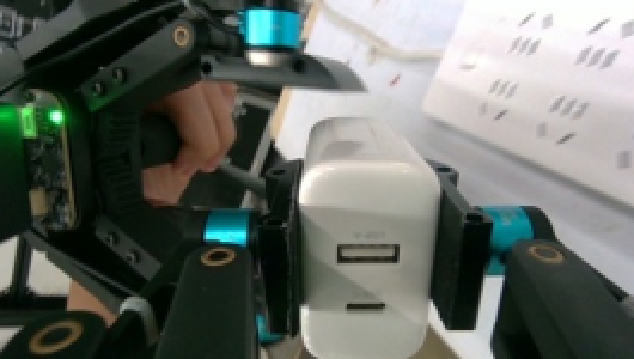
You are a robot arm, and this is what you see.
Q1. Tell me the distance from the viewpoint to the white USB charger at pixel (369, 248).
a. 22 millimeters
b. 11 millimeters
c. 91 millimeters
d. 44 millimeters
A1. c.

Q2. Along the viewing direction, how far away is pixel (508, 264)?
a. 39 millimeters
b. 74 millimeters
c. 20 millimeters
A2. b.

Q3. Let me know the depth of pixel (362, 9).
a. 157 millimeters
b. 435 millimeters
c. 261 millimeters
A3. b.

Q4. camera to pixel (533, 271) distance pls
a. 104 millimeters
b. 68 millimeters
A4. b.

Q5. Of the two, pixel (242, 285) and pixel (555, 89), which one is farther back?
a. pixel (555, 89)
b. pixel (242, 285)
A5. a.

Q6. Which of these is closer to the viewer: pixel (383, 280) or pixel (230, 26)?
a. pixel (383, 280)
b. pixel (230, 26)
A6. a.

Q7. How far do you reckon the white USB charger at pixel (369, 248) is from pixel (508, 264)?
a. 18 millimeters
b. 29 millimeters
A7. b.

